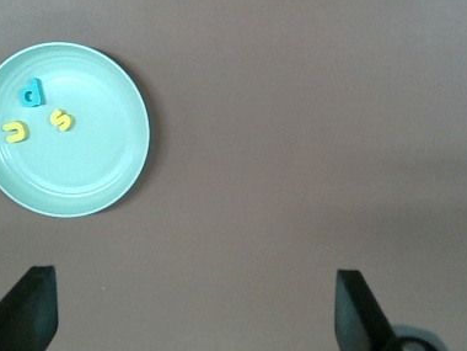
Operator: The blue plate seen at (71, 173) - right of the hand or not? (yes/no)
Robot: No
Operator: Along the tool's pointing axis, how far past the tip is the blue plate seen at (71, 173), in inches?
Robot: 15.3 inches
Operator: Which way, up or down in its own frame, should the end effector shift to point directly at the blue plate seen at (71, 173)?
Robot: Down
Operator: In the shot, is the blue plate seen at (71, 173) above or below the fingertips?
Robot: Above
